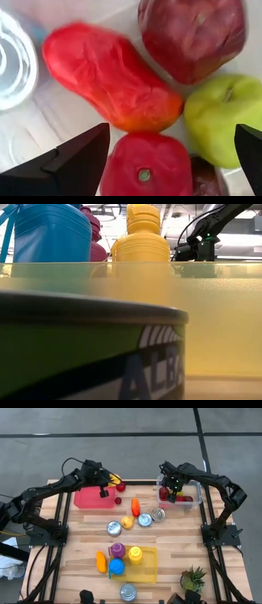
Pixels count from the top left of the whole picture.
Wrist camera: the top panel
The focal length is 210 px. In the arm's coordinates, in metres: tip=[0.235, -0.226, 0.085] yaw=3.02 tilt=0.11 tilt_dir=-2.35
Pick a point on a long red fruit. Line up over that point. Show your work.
Long red fruit: pixel (108, 77)
Going straight down, the gripper lands at: (163, 107)
Gap right in the image ≈ -0.037 m
Gap up in the image ≈ 0.023 m
Image right, in the arm's axes = (cos(yaw), sin(yaw)) = (cos(3.02), sin(3.02)) = (-0.993, 0.121)
Image up, in the arm's axes = (-sin(yaw), cos(yaw)) = (-0.121, -0.993)
Move = gap right * image right + gap up * image up = -0.037 * (-0.993, 0.121) + 0.023 * (-0.121, -0.993) = (0.034, -0.027) m
Goal = tip + move = (0.235, -0.226) + (0.034, -0.027) = (0.269, -0.253) m
Distance to move = sqrt(0.034^2 + (-0.027)^2) = 0.043 m
Lined up before moving (within 0.02 m)? 0.043 >= 0.02, so no
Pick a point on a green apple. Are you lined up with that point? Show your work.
Green apple: pixel (231, 115)
Going straight down, the gripper lands at: (163, 107)
Gap right in the image ≈ 0.047 m
Gap up in the image ≈ -0.002 m
Image right, in the arm's axes = (cos(yaw), sin(yaw)) = (cos(3.02), sin(3.02)) = (-0.993, 0.121)
Image up, in the arm's axes = (-sin(yaw), cos(yaw)) = (-0.121, -0.993)
Move = gap right * image right + gap up * image up = 0.047 * (-0.993, 0.121) + (-0.002) * (-0.121, -0.993) = (-0.046, 0.008) m
Goal = tip + move = (0.235, -0.226) + (-0.046, 0.008) = (0.189, -0.218) m
Distance to move = sqrt((-0.046)^2 + 0.008^2) = 0.047 m
Lined up (within 0.02 m)? 0.047 >= 0.02, so no
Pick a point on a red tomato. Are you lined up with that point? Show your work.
Red tomato: pixel (140, 176)
Going straight down, the gripper lands at: (163, 107)
Gap right in the image ≈ -0.017 m
Gap up in the image ≈ -0.034 m
Image right, in the arm's axes = (cos(yaw), sin(yaw)) = (cos(3.02), sin(3.02)) = (-0.993, 0.121)
Image up, in the arm's axes = (-sin(yaw), cos(yaw)) = (-0.121, -0.993)
Move = gap right * image right + gap up * image up = -0.017 * (-0.993, 0.121) + (-0.034) * (-0.121, -0.993) = (0.021, 0.032) m
Goal = tip + move = (0.235, -0.226) + (0.021, 0.032) = (0.256, -0.194) m
Distance to move = sqrt(0.021^2 + 0.032^2) = 0.038 m
Lined up (within 0.02 m)? 0.038 >= 0.02, so no
